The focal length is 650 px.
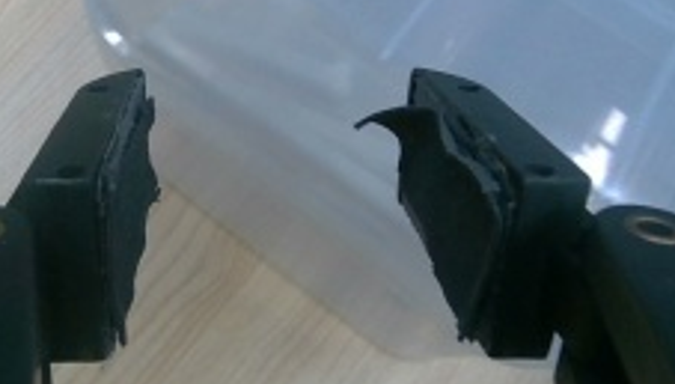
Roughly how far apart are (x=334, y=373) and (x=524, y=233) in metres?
0.201

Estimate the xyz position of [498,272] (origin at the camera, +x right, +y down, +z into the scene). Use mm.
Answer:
(20, 10, 87)

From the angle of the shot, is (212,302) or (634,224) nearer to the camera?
(634,224)

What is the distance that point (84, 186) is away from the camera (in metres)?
0.075

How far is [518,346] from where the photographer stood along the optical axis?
0.300 feet

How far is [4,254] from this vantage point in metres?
0.066

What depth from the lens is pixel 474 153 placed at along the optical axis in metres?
0.094

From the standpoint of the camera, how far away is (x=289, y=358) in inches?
10.61

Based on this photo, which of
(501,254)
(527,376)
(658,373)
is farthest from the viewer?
(527,376)

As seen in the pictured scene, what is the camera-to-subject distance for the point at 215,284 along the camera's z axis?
271 millimetres

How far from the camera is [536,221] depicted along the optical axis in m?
0.084

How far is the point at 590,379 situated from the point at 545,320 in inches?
0.44

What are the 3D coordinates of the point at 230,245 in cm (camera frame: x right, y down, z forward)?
(-4.6, 2.3, 27.6)

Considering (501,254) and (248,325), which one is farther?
(248,325)

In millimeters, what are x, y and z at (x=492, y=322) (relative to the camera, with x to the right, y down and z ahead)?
(19, 17, 90)

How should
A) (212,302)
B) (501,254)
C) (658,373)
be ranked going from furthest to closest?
(212,302) → (501,254) → (658,373)

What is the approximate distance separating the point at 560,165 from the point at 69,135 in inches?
2.56

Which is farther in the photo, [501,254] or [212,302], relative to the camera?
[212,302]

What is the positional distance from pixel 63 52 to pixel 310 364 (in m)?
0.178

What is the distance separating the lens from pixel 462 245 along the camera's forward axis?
0.307 feet

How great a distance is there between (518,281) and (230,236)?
0.202 m

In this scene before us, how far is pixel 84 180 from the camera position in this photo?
0.246ft

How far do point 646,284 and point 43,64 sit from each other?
0.275 meters
